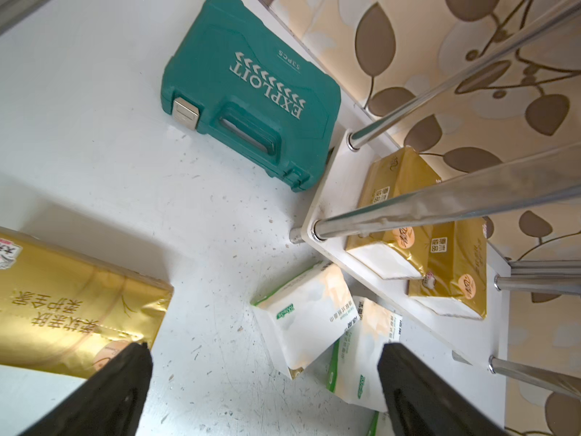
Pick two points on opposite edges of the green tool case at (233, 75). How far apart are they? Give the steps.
Real span ≈ 23.6 cm
Edges: (181, 43), (331, 135)
Span in pixels = √((331 - 181)² + (135 - 43)²) = 176 px
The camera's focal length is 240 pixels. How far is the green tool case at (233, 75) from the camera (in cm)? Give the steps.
Depth = focal length × real span / span in pixels = 240 × 23.6 / 176 = 32.2 cm
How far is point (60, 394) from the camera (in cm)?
23.9
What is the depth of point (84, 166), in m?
0.279
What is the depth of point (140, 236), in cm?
29.3
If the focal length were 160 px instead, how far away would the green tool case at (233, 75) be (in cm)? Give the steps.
Depth = focal length × real span / span in pixels = 160 × 23.6 / 176 = 21.5 cm
